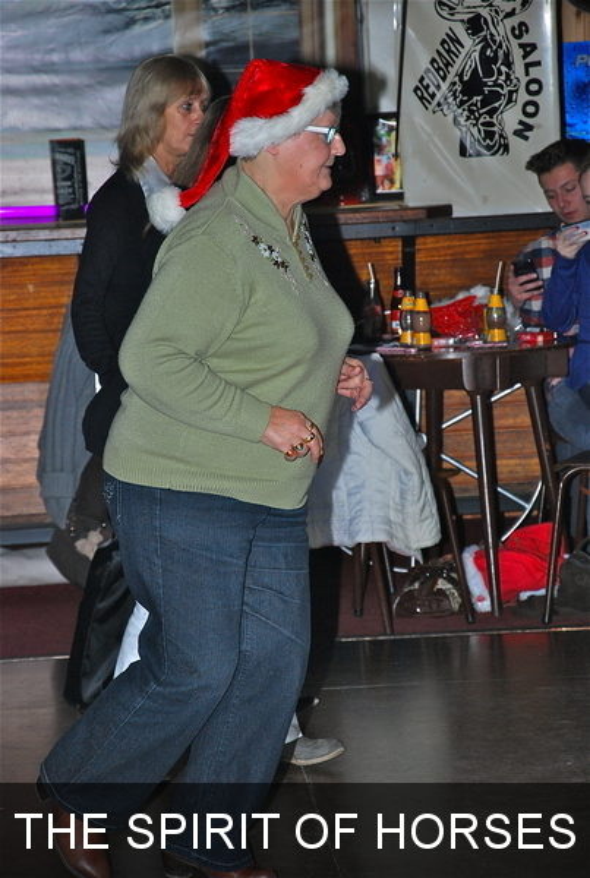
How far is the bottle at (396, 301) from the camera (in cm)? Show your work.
Edge pixels: (401, 267), (393, 335)
Real span ~ 19.7 cm
Apparent span = sqrt((401 - 393)**2 + (335 - 267)**2) = 68 px
Focal length ~ 3810 px
Distance = focal length * real span / apparent span = 3810 * 19.7 / 68 = 1103.8 cm
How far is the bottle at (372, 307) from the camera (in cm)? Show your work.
Edge pixels: (372, 263), (372, 343)
Real span ~ 22.8 cm
Apparent span = 343 - 263 = 80 px
Distance = focal length * real span / apparent span = 3810 * 22.8 / 80 = 1085.8 cm
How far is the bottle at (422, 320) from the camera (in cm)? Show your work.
Edge pixels: (421, 291), (422, 348)
Real span ~ 16.1 cm
Apparent span = sqrt((422 - 421)**2 + (348 - 291)**2) = 57 px
Distance = focal length * real span / apparent span = 3810 * 16.1 / 57 = 1076.2 cm
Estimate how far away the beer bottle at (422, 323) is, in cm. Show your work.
Edge pixels: (421, 291), (422, 348)
Real span ~ 16.1 cm
Apparent span = sqrt((422 - 421)**2 + (348 - 291)**2) = 57 px
Distance = focal length * real span / apparent span = 3810 * 16.1 / 57 = 1076.2 cm
